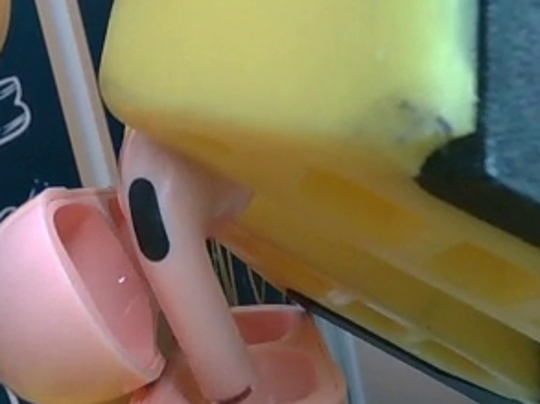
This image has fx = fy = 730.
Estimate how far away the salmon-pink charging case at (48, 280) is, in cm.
7.3
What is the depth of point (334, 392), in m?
0.069
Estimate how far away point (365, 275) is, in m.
0.086
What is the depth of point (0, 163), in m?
0.585
